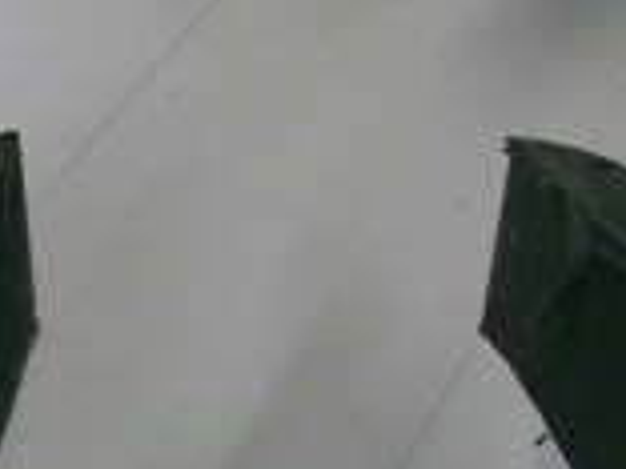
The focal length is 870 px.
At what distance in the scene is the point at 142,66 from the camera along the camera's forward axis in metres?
0.200

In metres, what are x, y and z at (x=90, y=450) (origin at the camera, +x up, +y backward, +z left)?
(-0.039, -0.152, 0.040)

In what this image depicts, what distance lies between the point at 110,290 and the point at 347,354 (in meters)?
0.048

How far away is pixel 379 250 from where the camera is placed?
17.1 centimetres

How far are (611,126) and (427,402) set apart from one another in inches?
2.79

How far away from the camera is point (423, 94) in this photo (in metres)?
0.191

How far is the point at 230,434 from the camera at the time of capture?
0.502 feet

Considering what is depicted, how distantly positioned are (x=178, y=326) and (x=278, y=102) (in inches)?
2.23

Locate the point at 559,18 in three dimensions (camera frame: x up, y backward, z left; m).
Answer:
(0.047, -0.200, -0.053)

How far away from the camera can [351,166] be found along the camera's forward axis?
0.597ft

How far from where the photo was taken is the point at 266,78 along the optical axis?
19.6cm

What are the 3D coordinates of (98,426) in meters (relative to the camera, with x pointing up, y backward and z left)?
(-0.035, -0.155, 0.039)

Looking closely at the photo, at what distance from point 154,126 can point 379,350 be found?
0.235 feet

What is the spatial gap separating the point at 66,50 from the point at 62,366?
82 millimetres

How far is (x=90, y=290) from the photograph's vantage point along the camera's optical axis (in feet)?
0.557

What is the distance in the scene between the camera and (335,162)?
0.183 m

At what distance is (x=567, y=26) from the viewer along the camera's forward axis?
19.9 centimetres

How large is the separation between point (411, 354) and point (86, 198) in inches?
2.96
